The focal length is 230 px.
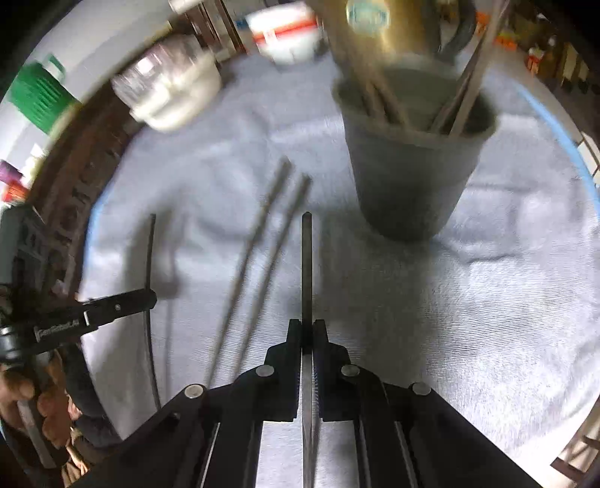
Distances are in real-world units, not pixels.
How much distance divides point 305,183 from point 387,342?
0.464 ft

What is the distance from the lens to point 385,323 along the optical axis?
0.456 ft

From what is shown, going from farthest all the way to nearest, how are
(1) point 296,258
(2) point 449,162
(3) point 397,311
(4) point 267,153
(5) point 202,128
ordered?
1. (5) point 202,128
2. (4) point 267,153
3. (1) point 296,258
4. (3) point 397,311
5. (2) point 449,162

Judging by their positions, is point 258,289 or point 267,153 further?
point 267,153

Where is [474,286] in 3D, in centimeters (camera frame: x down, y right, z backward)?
(1.4, 11.6, -12.5)

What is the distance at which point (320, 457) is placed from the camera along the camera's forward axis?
12.1cm

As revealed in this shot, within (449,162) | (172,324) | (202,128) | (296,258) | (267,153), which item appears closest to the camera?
(449,162)

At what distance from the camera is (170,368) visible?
0.177 meters

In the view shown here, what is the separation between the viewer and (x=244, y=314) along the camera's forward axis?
170 millimetres

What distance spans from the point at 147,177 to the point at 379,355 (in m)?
0.396

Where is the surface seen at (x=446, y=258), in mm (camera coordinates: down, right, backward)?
(-5, 98, -137)

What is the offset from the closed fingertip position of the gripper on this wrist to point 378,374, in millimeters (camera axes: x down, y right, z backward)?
(34, 47, -2)

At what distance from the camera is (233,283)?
180 mm

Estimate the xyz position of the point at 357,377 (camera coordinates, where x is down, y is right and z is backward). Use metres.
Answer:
(0.040, 0.019, -0.073)

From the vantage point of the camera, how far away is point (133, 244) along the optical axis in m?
0.248

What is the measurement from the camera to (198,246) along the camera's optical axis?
205 mm

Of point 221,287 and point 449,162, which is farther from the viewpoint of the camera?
point 221,287

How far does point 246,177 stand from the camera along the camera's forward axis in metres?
0.215

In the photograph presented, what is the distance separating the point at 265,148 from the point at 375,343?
0.212m

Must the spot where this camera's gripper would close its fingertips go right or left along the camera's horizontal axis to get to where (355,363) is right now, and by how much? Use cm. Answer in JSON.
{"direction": "right", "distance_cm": 3.3}

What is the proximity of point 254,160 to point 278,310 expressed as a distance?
156mm

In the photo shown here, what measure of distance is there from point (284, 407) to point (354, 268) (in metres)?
0.107

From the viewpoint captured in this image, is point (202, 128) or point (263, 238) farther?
point (202, 128)

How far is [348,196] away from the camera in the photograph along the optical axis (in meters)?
0.175

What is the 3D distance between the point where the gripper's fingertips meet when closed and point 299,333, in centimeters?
1.7

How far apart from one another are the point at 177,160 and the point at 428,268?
1.112 ft

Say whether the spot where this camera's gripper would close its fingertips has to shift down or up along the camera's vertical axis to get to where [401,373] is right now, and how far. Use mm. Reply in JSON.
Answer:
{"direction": "down", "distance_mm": 32}
